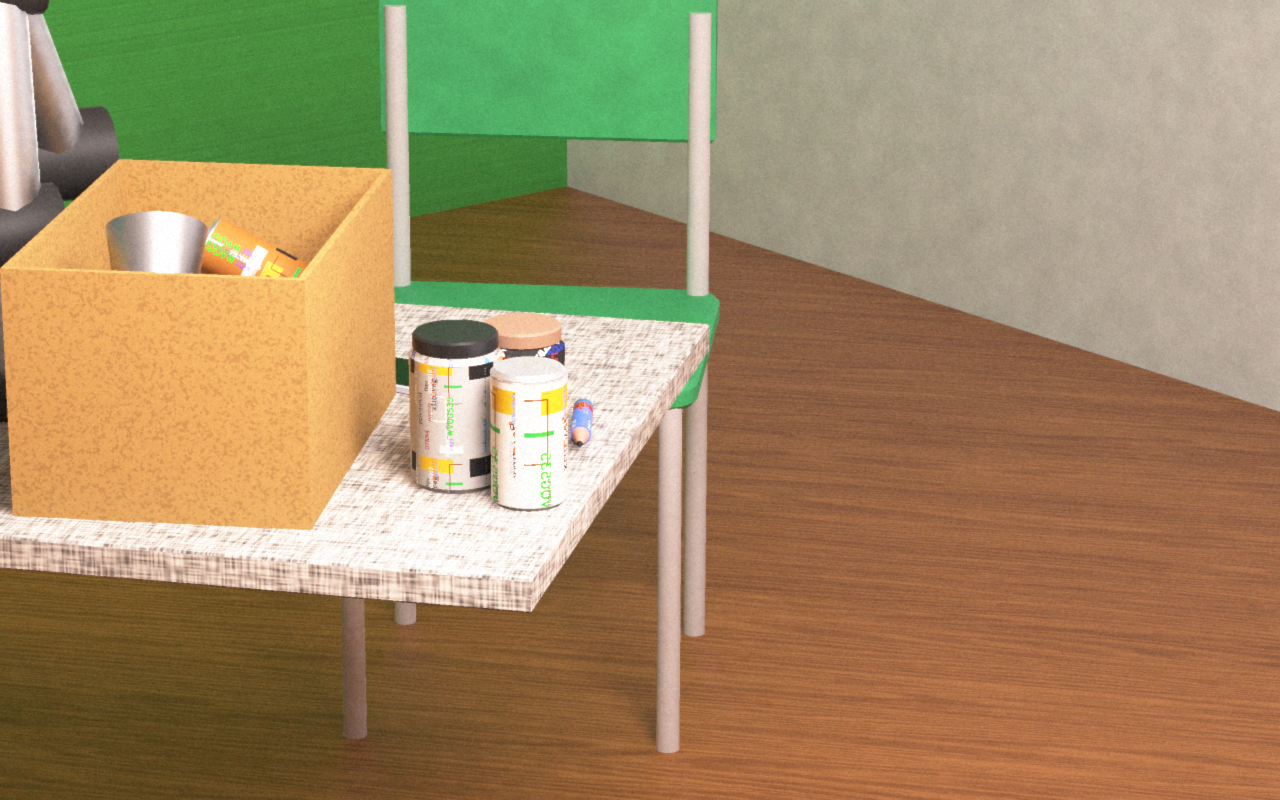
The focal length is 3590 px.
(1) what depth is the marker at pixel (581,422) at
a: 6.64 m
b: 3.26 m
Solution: b
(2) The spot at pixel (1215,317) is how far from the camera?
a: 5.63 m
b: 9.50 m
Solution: a
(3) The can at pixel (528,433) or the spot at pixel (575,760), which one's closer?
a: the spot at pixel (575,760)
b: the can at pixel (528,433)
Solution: b
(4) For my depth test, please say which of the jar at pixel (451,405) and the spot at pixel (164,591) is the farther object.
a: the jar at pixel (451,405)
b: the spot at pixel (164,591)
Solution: b
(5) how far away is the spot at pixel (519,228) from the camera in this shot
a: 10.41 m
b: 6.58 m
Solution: b
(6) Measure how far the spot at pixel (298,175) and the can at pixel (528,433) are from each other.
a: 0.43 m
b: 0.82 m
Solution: a
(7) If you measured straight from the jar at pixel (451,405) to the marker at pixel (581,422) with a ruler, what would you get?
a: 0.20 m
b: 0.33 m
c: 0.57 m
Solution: a
